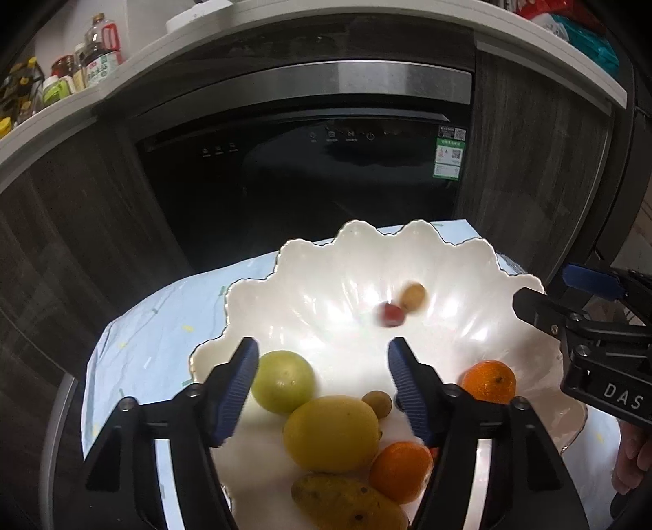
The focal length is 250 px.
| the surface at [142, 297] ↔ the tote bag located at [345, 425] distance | No tote bag in view. |
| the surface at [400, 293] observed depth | 22.7 centimetres. |
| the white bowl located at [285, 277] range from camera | 20.9 centimetres. |
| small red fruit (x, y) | [390, 314] |
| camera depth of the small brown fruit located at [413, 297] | 22.2 centimetres. |
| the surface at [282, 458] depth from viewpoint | 14.3 centimetres. |
